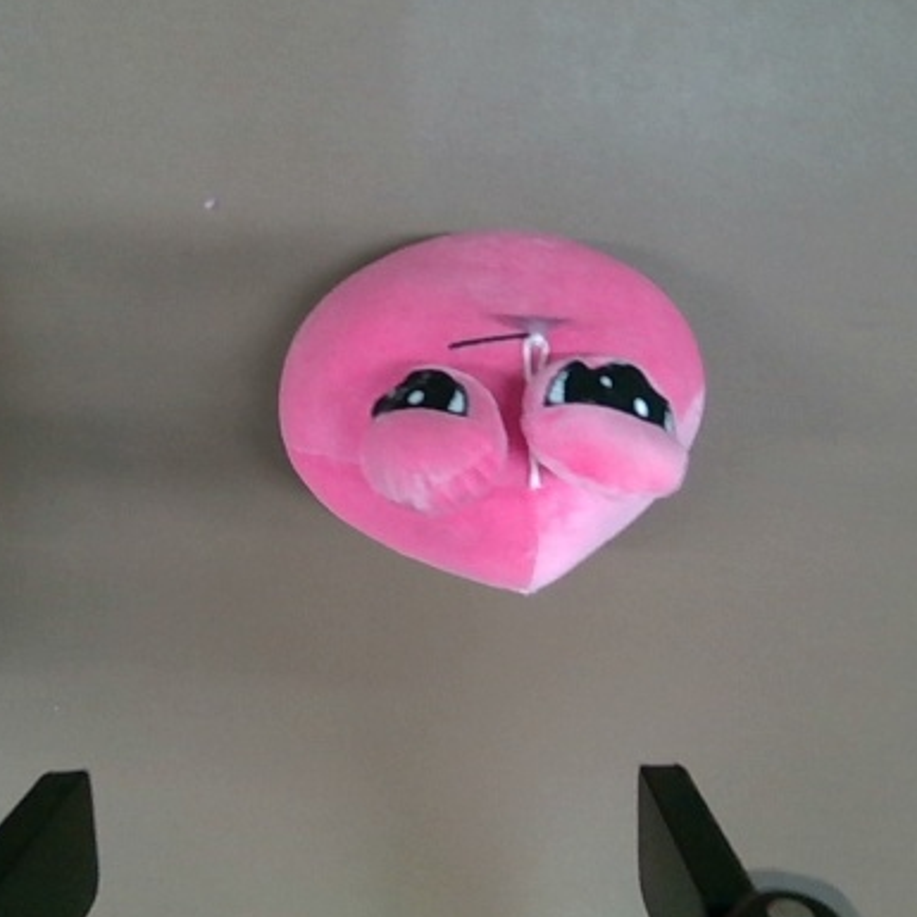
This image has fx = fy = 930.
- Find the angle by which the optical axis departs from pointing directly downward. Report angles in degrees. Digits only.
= 19
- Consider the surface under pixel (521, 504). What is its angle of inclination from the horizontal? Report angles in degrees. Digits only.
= 19
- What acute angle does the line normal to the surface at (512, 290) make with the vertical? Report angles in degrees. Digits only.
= 60
